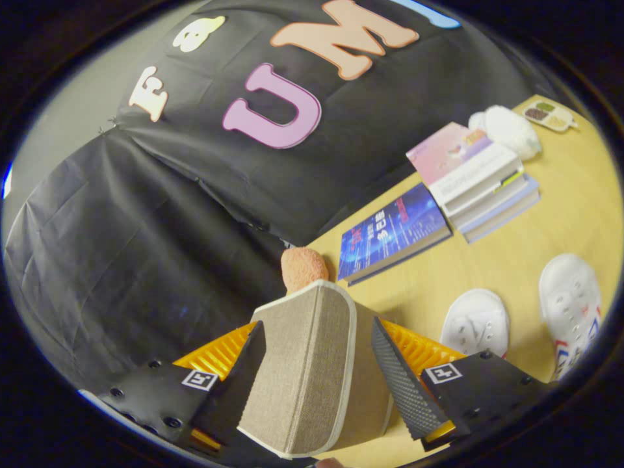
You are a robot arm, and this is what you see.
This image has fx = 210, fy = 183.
The difference in camera distance, the spot at pixel (168, 164) minus the spot at pixel (431, 325), is 57 centimetres.
Straight-line distance, the spot at pixel (431, 325) to the spot at pixel (198, 281): 74 centimetres.
In this image, the depth of the spot at pixel (198, 281) is roughly 69 centimetres.
